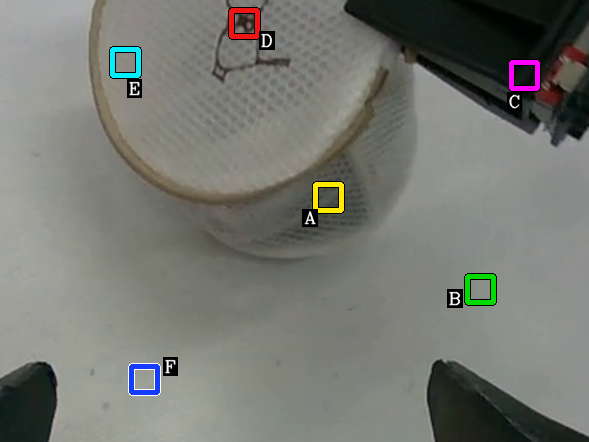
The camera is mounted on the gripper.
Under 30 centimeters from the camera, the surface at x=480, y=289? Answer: No
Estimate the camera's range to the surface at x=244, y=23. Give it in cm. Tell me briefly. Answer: 29.9 centimeters from the camera.
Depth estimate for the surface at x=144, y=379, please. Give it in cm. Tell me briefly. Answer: Depth: 34.6 centimeters.
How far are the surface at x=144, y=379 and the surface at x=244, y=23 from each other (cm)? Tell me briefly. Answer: Around 18.6 centimeters, point to point.
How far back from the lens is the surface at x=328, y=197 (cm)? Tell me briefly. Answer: Maybe 30.0 centimeters.
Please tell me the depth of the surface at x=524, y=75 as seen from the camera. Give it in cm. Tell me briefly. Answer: Roughly 23.0 centimeters.
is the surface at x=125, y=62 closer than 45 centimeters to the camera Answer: Yes
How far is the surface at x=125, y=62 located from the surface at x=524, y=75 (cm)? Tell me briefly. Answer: Estimated: 18.6 centimeters.
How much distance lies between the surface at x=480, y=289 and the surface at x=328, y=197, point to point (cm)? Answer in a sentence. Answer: It comes to 19.4 centimeters.
